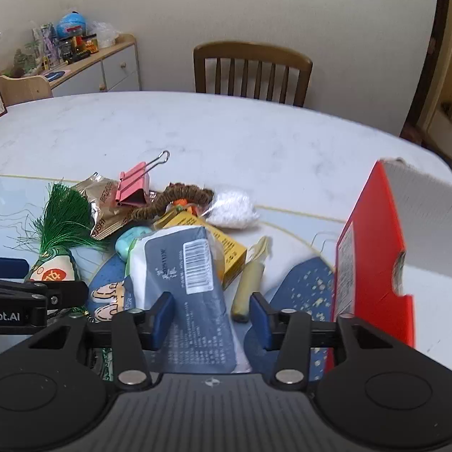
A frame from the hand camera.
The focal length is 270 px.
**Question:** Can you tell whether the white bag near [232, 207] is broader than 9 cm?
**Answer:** No

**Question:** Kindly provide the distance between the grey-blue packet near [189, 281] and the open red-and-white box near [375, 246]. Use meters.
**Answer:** My estimate is 0.122 m.

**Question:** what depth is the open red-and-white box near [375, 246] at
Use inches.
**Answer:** The open red-and-white box near [375, 246] sits about 5.9 in away.

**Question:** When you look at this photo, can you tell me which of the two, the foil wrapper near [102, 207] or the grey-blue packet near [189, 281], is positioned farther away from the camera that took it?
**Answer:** The foil wrapper, by depth.

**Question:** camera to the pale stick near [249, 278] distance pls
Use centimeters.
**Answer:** Somewhere near 20.9 cm.

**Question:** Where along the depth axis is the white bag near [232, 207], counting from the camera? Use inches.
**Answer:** The depth is 10.0 in.

